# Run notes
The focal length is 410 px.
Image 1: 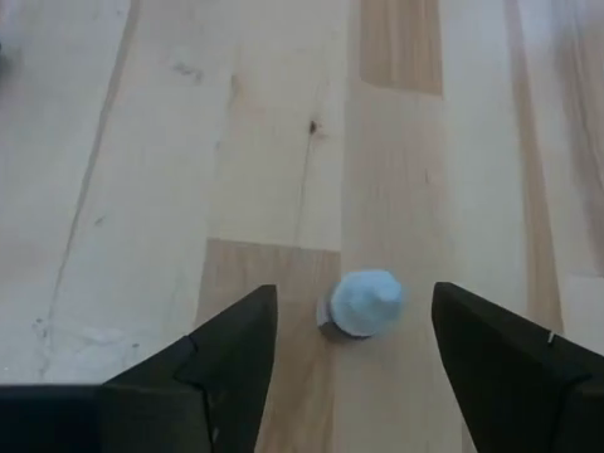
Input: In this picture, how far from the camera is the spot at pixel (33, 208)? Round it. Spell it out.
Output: Fourteen centimetres
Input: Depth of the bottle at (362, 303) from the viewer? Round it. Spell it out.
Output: Thirteen centimetres
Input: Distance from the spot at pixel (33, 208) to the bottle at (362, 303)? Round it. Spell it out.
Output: Eleven centimetres
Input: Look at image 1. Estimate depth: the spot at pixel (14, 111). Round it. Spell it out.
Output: Fifteen centimetres
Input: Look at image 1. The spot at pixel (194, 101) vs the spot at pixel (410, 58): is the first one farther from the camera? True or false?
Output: False
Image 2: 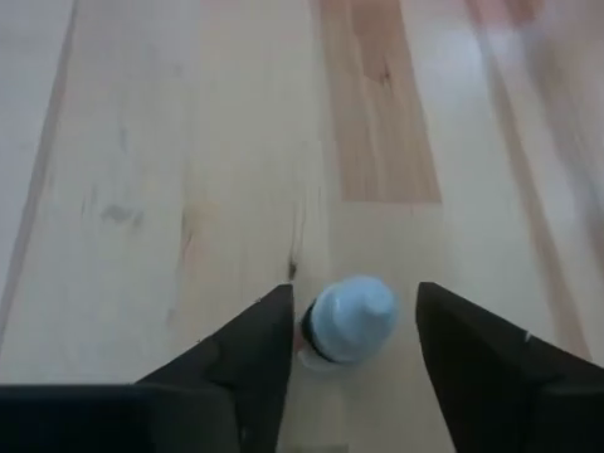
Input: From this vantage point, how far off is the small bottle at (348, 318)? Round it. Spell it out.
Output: Nine centimetres
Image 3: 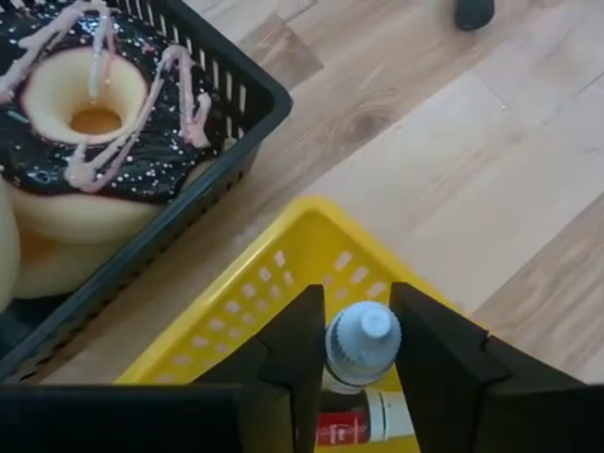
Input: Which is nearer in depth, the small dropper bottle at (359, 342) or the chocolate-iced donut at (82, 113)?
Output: The small dropper bottle
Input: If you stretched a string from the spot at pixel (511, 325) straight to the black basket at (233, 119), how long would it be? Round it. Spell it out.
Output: Fourteen centimetres
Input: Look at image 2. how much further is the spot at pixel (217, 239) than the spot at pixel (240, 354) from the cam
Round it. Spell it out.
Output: Six centimetres
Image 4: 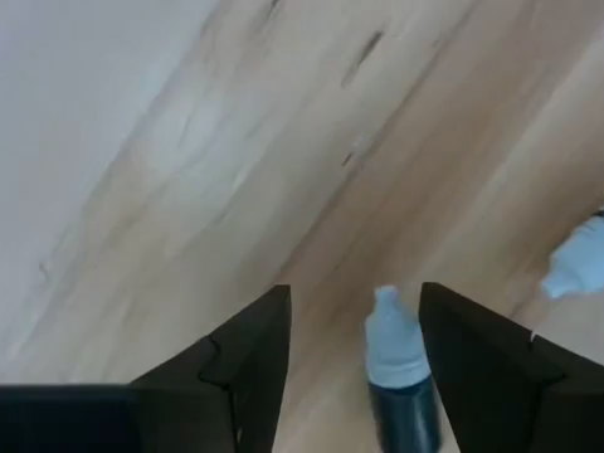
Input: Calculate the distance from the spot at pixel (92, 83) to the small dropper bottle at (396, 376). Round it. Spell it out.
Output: Eleven centimetres
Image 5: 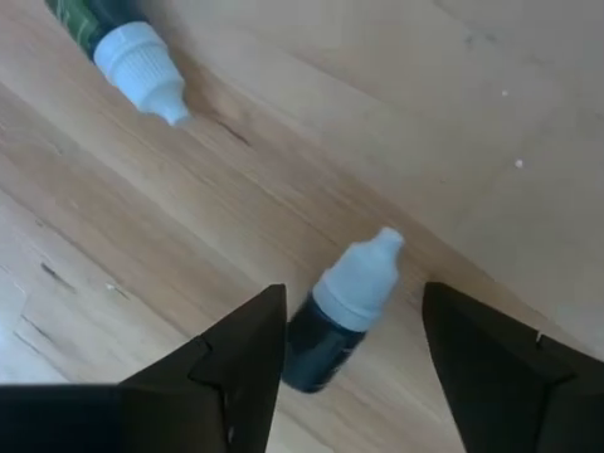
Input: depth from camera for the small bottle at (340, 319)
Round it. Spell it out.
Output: Eleven centimetres
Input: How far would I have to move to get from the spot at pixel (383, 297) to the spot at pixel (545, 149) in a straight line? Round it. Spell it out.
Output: Five centimetres
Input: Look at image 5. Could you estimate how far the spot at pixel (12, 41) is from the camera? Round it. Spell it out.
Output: Fourteen centimetres
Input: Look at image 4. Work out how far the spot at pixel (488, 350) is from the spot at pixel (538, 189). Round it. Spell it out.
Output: Seven centimetres
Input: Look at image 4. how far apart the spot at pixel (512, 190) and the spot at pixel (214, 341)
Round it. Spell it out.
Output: Ten centimetres
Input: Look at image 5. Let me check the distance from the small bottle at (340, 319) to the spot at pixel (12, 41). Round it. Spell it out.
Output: Fourteen centimetres
